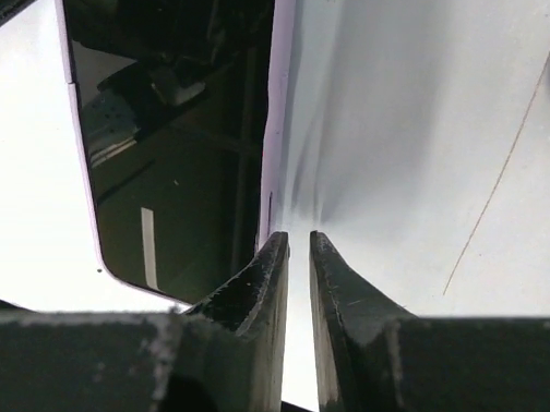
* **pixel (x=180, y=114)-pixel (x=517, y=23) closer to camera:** Pixel (x=517, y=23)
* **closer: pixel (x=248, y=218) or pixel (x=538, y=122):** Pixel (x=538, y=122)
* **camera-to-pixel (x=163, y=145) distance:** 0.155 meters
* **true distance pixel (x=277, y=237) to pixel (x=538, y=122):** 0.086 meters
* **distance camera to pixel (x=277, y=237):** 0.139 meters
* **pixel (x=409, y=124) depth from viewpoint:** 0.133 meters
